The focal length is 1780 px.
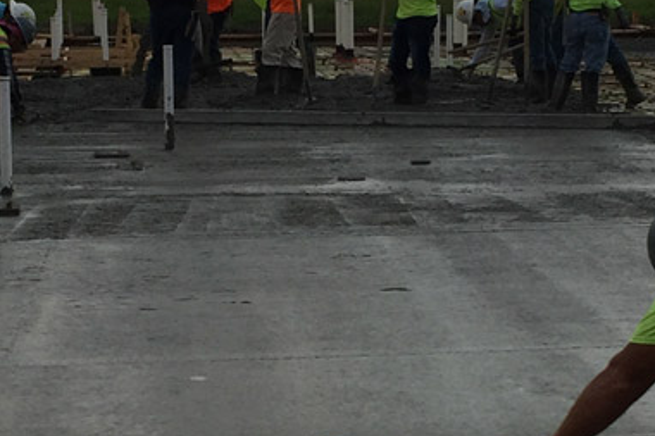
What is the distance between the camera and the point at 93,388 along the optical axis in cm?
683

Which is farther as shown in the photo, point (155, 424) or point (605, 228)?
point (605, 228)

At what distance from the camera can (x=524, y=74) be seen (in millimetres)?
18567

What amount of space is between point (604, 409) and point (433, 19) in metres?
12.0

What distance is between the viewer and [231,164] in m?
13.5

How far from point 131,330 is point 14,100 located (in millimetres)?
8767

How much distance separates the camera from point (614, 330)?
7.76m

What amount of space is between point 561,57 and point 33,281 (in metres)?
10.1

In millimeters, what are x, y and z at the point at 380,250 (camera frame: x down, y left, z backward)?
(180, -289, -9745)

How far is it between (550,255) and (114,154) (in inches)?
213

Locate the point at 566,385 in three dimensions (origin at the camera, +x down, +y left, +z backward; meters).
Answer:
(0.64, -0.92, -6.82)

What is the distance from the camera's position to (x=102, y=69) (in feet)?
70.5

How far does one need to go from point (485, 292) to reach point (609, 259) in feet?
3.46

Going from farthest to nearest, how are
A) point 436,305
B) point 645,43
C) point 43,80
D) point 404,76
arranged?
point 645,43 > point 43,80 > point 404,76 > point 436,305

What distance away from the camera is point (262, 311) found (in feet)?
27.0

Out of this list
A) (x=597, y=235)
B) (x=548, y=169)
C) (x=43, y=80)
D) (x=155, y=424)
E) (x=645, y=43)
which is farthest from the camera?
(x=645, y=43)

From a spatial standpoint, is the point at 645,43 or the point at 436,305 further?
the point at 645,43

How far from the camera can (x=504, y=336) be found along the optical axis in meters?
7.64

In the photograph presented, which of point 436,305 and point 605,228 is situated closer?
point 436,305

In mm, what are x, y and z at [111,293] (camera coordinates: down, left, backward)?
(368, 1048, -8630)

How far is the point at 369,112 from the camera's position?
645 inches

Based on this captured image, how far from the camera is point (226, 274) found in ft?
29.8

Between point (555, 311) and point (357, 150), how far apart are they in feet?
20.9
